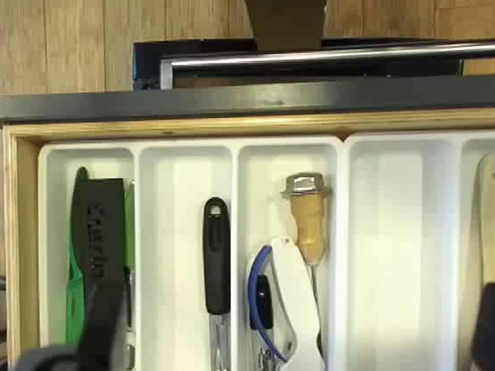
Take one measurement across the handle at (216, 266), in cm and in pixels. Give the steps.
Actual span ~ 11.1 cm
Edge pixels: (216, 197), (216, 314)
Span in pixels = 314 - 197 = 117 px
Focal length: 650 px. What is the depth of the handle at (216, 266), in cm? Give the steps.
Distance = focal length * actual span / span in pixels = 650 * 11.1 / 117 = 61.7 cm
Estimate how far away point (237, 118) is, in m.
0.58
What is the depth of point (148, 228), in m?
0.64
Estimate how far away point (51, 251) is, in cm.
62.1
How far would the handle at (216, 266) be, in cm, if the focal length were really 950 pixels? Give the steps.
Distance = focal length * actual span / span in pixels = 950 * 11.1 / 117 = 90.1 cm
